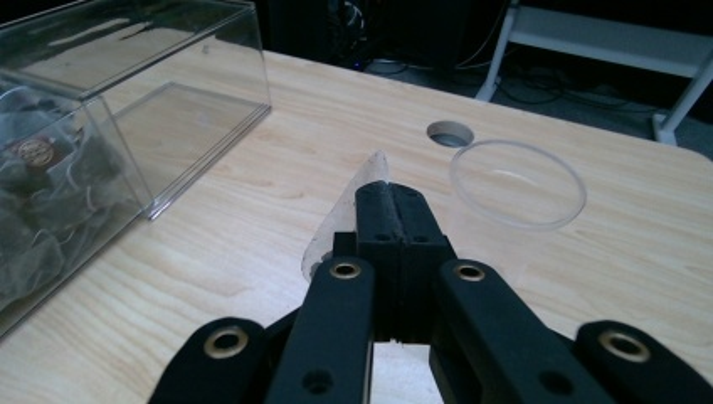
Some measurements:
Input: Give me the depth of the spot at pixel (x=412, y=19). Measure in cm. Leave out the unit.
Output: 160.7
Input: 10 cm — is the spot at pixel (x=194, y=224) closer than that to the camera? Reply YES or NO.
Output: NO
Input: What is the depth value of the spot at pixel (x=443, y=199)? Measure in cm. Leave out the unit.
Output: 31.7
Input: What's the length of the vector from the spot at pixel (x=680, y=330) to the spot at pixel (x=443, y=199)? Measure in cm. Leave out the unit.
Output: 17.9
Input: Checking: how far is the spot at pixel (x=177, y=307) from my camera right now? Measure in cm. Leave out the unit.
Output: 24.1
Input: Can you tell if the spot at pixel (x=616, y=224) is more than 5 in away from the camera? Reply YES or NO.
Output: YES
